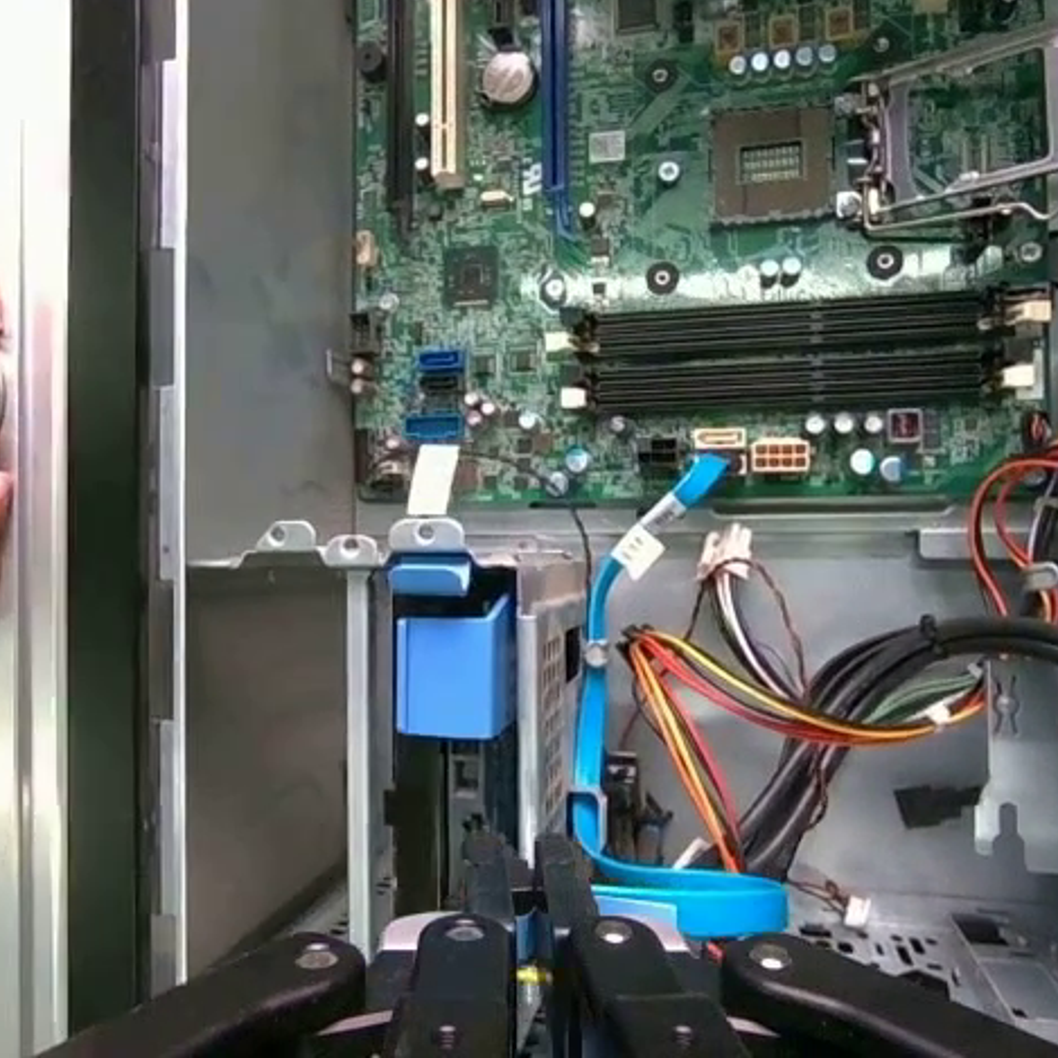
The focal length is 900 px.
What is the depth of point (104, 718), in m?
0.200
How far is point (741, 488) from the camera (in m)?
0.313
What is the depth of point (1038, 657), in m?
0.237
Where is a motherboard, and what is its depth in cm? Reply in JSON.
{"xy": [682, 217], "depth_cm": 32.1}
